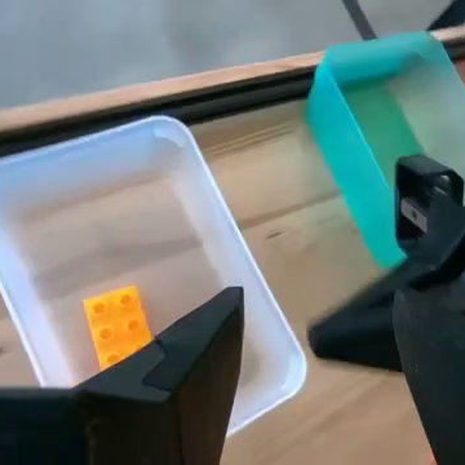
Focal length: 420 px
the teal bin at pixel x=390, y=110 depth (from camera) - 413 millimeters
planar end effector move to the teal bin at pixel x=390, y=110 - 90 millimeters right, 32 millimeters up
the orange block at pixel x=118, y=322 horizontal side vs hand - Left
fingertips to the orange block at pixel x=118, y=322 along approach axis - 128 millimeters
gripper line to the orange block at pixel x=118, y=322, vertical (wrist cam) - 83 millimeters down
